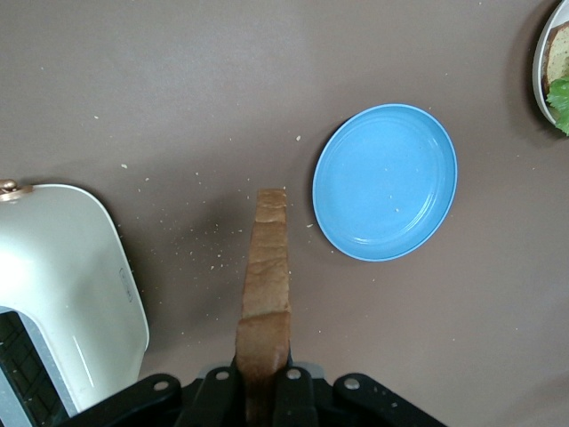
> Give your best guess for how wide the blue plate is.
Best guess: 19.9 cm.
> Which one is farther, camera-wise: the bread slice at [263, 328] or the blue plate?
My answer is the blue plate.
